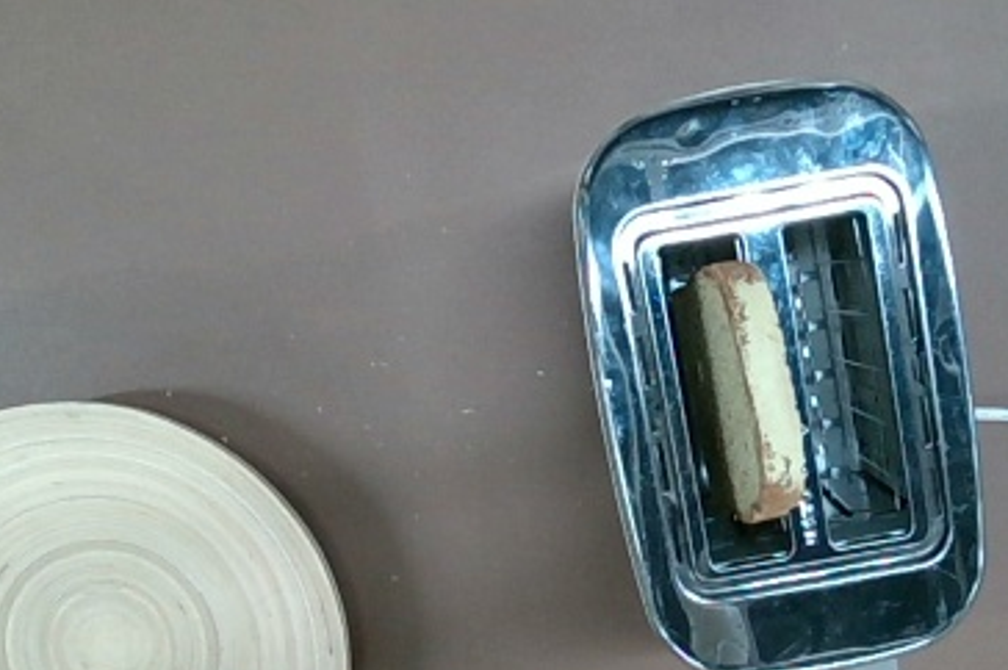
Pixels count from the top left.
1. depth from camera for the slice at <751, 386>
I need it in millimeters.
412
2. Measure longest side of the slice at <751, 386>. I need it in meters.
0.101
